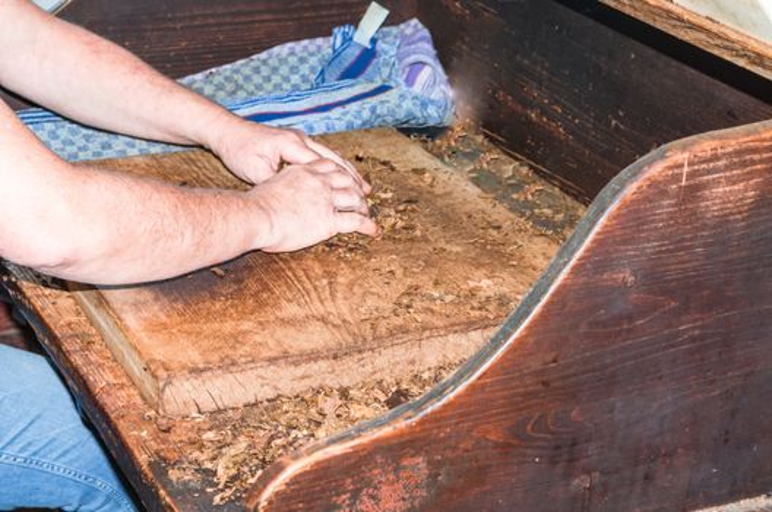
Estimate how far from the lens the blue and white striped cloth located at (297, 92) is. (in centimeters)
213.0
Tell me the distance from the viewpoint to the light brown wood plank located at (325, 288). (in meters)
1.721
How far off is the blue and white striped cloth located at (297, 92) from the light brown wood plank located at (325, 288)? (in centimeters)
46.4
